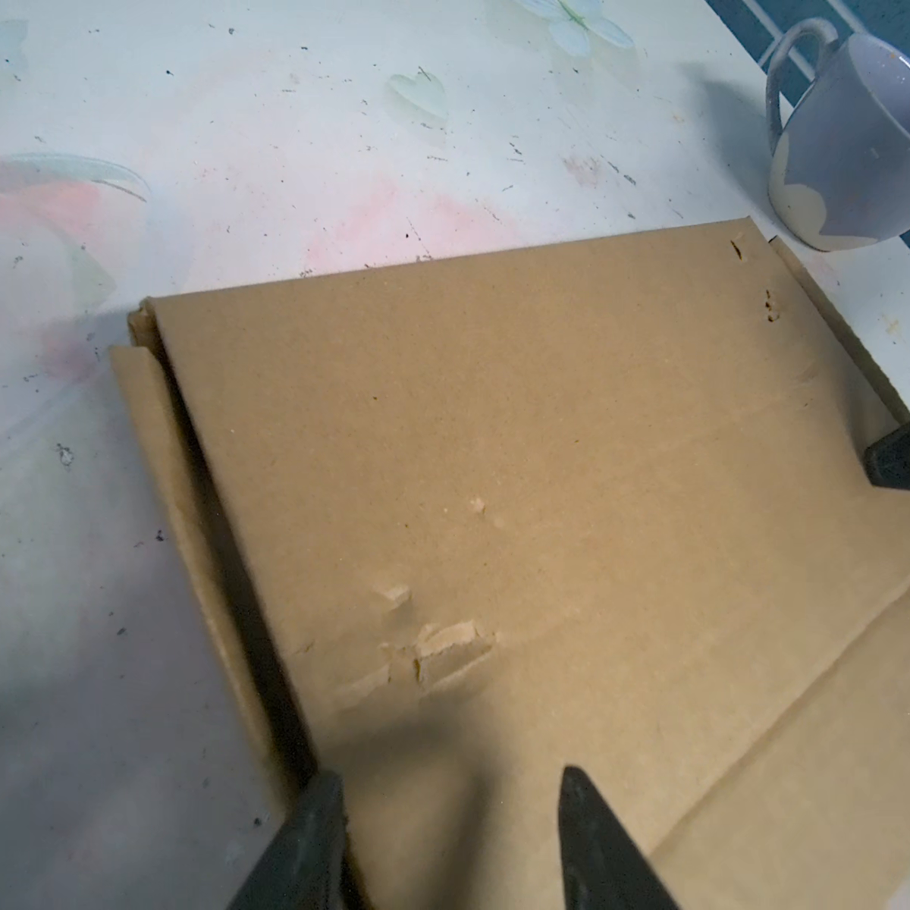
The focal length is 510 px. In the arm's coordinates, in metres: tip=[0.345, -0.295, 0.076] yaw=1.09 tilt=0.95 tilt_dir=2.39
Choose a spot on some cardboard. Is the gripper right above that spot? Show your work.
Cardboard: at (560, 544)
Going straight down, the gripper lands at: (408, 786)
Offset right in the image ≈ 0.041 m
Offset up in the image ≈ 0.055 m
Image right, in the arm's axes = (cos(yaw), sin(yaw)) = (cos(1.09), sin(1.09)) = (0.462, 0.887)
Image up, in the arm's axes = (-sin(yaw), cos(yaw)) = (-0.887, 0.462)
Move = offset right × image right + offset up × image up = 0.041 × (0.462, 0.887) + 0.055 × (-0.887, 0.462) = (-0.030, 0.062) m
Goal = tip + move = (0.345, -0.295) + (-0.030, 0.062) = (0.315, -0.233) m
Length of the move = √((-0.030)² + 0.062²) = 0.069 m
Lined up (within 0.02 m)? 0.069 ≥ 0.02, so no
